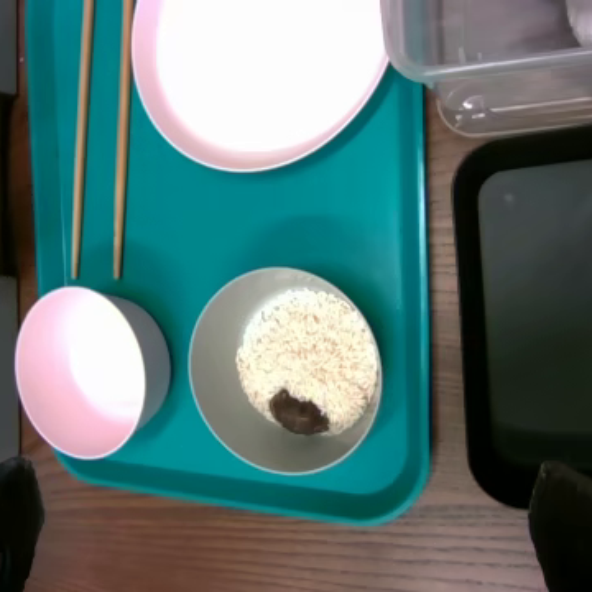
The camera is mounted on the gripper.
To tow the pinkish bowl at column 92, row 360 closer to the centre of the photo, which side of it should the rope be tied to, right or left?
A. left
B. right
B
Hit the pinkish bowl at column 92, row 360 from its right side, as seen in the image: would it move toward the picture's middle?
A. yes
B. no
B
